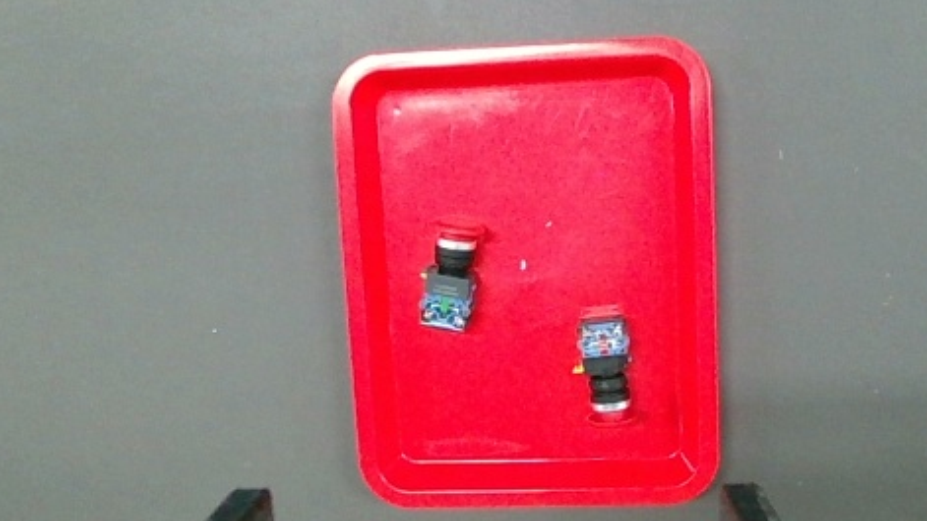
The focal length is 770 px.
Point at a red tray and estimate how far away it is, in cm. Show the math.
Position in the image: (571, 150)
Edges: (518, 48), (540, 503)
Span in the image = sqrt((540 - 518)**2 + (503 - 48)**2) = 456 px
Physical span ~ 33.3 cm
Distance from the camera = focal length * physical span / span in the image = 770 * 33.3 / 456 = 56.2 cm
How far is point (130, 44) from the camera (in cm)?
57.2
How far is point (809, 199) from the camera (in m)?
0.55
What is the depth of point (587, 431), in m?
0.58
